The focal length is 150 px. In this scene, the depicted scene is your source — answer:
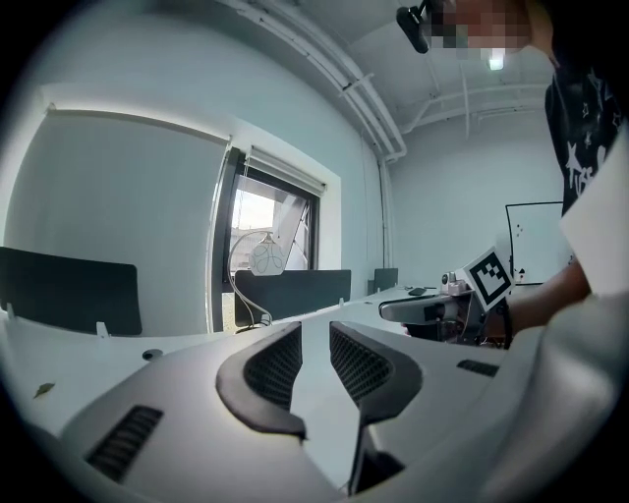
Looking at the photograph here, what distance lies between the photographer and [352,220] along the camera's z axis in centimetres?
128.2

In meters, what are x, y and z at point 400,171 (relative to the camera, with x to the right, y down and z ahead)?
(1.310, -1.245, 1.944)

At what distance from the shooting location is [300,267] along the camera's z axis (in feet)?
4.410

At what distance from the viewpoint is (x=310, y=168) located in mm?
1031

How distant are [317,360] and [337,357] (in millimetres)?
490

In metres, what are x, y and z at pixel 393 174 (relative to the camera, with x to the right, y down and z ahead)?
(1.228, -1.223, 2.025)

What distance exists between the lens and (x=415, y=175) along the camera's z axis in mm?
1794

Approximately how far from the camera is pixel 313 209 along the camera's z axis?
1.292 metres

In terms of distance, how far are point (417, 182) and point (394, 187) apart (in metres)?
0.348

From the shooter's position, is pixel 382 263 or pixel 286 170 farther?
pixel 382 263

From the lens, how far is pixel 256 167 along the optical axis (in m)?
0.837

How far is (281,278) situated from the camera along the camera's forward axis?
65.4cm

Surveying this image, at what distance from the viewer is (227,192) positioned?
2.449 ft

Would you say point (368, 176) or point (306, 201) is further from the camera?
point (368, 176)

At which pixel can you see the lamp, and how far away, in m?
(267, 258), 0.451 m

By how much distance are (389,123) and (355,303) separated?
6.809 feet

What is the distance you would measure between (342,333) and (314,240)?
1242mm

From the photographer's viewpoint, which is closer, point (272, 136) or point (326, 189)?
point (272, 136)
